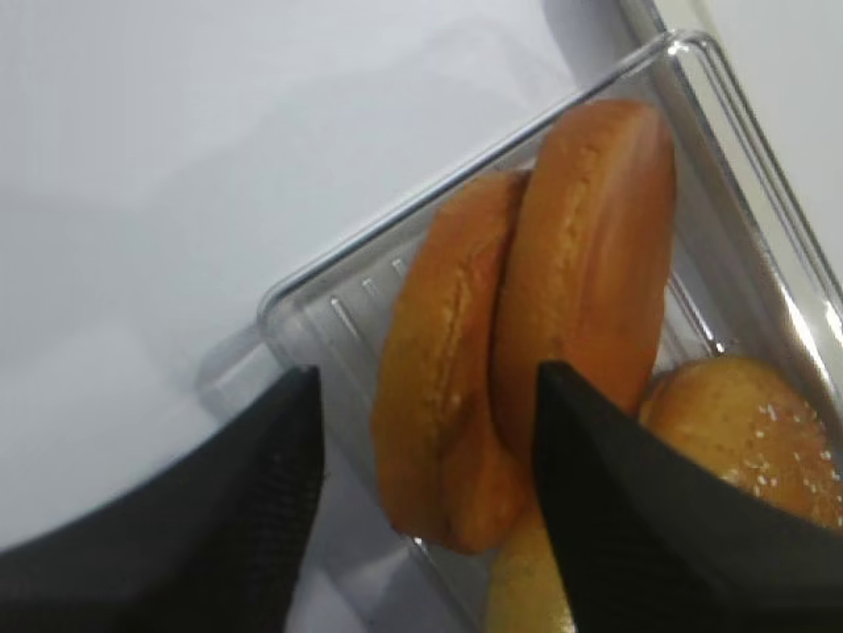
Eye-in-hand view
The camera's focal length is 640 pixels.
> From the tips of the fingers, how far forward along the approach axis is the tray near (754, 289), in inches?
3.4
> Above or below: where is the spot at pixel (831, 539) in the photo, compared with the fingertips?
below
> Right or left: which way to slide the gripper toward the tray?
right
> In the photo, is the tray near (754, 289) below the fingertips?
no
